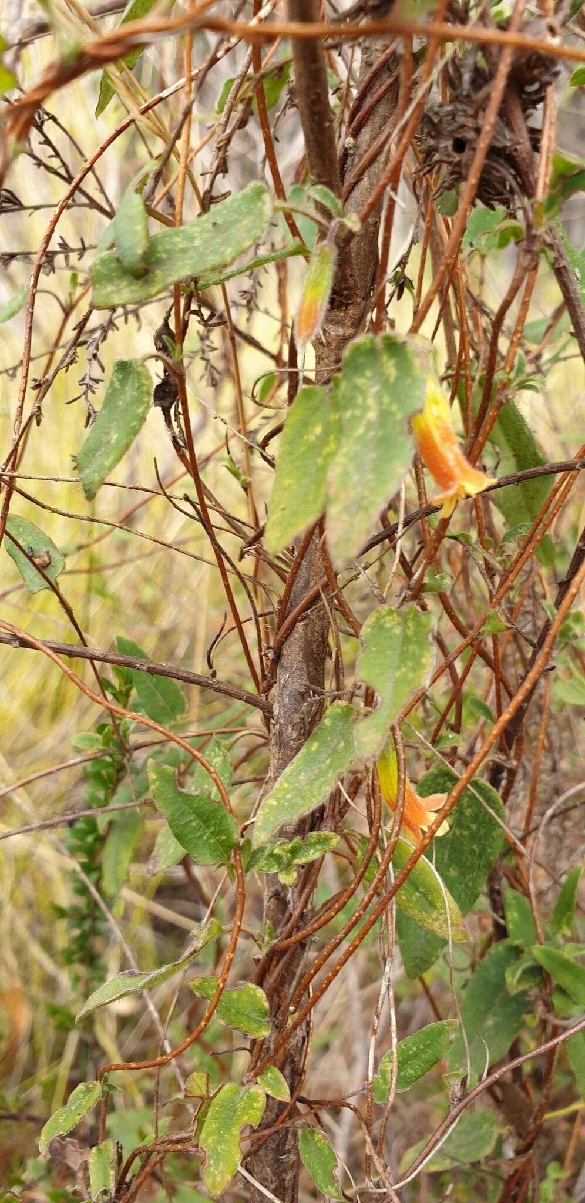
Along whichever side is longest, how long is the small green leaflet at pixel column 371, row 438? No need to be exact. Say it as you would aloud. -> Four centimetres.
